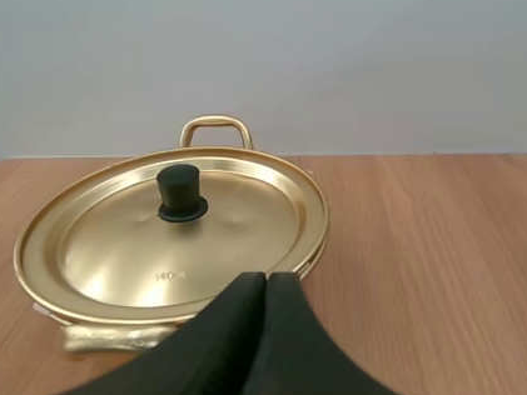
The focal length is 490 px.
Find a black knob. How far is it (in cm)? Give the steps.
Location: (182, 194)
Endpoints: (181, 164), (183, 221)
Size in the image = sqrt((183 - 181)**2 + (221 - 164)**2) = 57 px
Actual size ~ 3.2 cm
Depth = focal length * actual size / size in the image = 490 * 3.2 / 57 = 27.5 cm
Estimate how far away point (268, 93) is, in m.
0.472
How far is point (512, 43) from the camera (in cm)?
45.1
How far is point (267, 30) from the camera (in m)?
0.442
